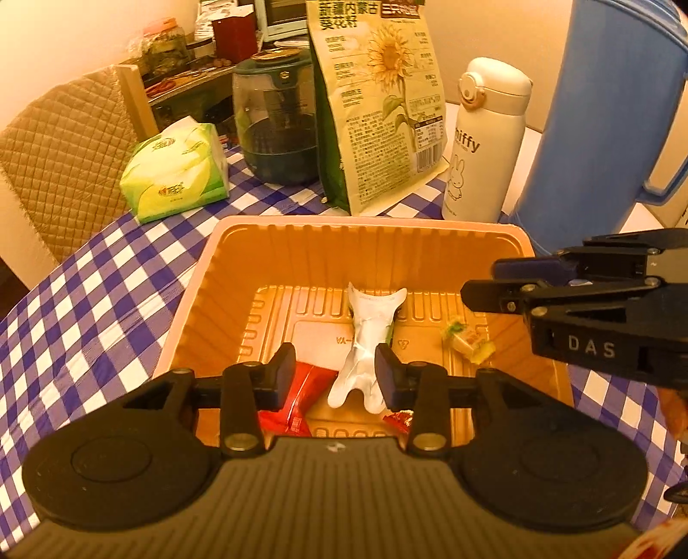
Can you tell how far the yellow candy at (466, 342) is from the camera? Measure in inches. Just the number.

9

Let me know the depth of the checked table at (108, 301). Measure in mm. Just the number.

299

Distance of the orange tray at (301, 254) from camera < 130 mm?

no

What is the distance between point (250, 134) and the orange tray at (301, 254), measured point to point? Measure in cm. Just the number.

18

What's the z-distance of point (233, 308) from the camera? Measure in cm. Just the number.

26

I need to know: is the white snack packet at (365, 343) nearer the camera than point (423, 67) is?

yes

